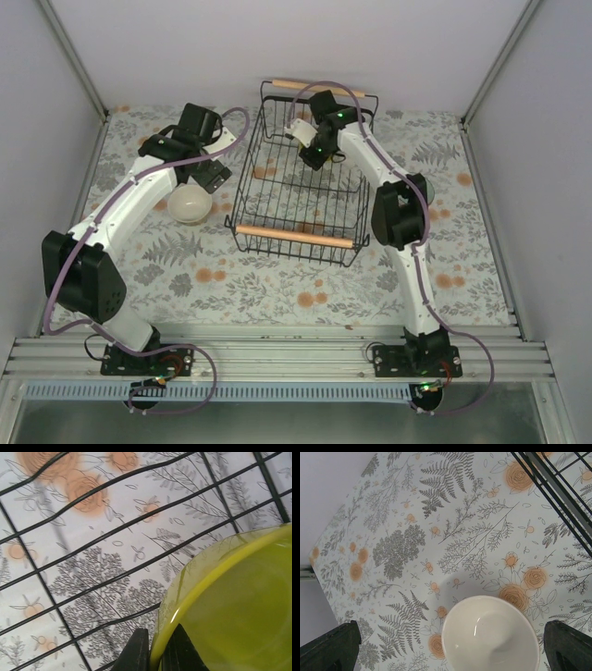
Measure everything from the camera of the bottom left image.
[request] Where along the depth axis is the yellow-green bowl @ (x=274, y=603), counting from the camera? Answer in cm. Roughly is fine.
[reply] 14 cm
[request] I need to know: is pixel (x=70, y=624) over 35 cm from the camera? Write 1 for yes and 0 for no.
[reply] 0
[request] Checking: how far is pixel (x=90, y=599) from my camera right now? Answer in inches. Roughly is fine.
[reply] 6 in
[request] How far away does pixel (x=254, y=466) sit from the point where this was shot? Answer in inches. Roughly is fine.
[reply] 7 in
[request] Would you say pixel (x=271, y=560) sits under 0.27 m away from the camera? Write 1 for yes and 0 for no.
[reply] 1
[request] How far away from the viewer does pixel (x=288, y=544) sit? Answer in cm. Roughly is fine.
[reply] 11 cm
